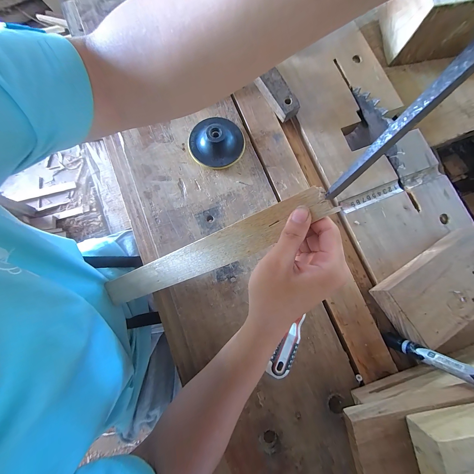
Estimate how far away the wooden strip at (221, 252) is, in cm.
26.9
